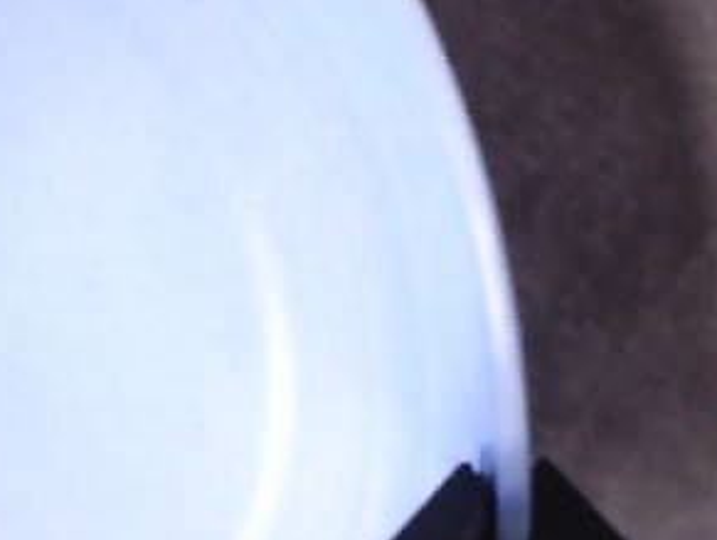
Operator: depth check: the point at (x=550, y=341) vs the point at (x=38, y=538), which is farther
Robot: the point at (x=38, y=538)
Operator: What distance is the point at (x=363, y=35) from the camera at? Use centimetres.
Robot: approximately 12.2cm
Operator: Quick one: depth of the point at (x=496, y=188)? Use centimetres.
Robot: approximately 13.0cm
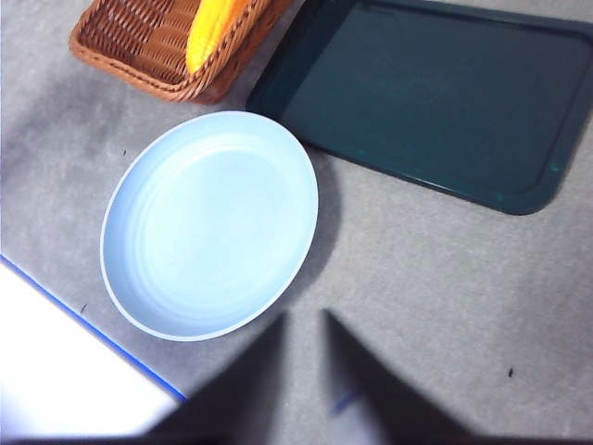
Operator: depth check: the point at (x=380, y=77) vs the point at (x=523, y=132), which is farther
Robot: the point at (x=380, y=77)
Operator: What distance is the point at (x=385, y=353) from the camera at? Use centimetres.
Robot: approximately 28.3cm
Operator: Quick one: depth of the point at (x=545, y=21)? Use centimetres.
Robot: approximately 32.5cm
